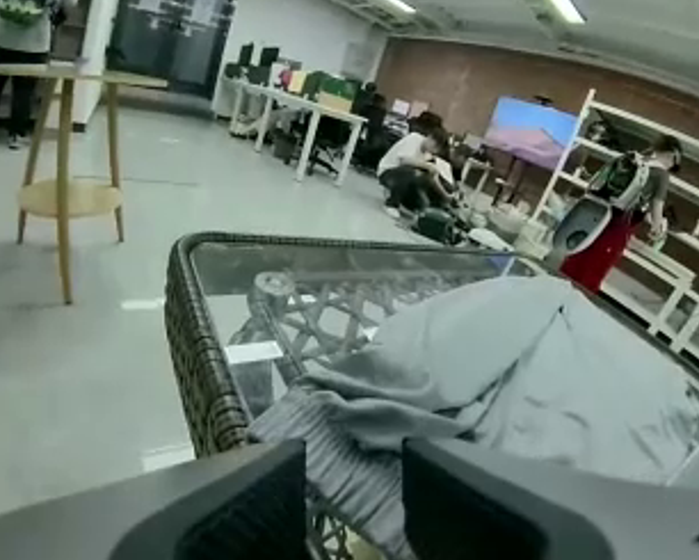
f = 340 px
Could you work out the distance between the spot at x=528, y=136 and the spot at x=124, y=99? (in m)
About 5.54 m.

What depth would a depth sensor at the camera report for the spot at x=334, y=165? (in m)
About 4.19 m.

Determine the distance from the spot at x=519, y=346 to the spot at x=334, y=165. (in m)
About 4.21 m.

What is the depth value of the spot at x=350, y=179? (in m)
About 4.06 m.

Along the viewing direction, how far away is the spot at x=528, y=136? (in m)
About 3.88 m.

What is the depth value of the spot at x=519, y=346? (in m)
About 0.26 m.

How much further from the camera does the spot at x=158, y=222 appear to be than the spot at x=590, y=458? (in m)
About 1.48 m.

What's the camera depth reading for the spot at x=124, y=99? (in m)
About 4.10 m.

